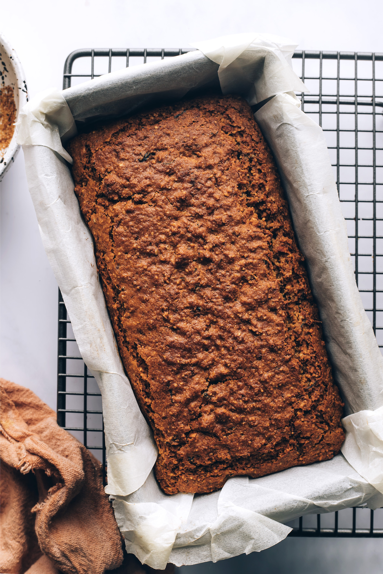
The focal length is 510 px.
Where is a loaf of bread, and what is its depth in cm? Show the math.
Location: (209, 292)
Endpoints: (154, 111), (261, 476)
Size in the image = √((261 - 154)² + (476 - 111)²) = 380 px
Physical size ≈ 21.0 cm
Depth = focal length × physical size / size in the image = 510 × 21.0 / 380 = 28.2 cm
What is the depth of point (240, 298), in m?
0.281
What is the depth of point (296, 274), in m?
0.293
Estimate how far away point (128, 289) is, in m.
0.288
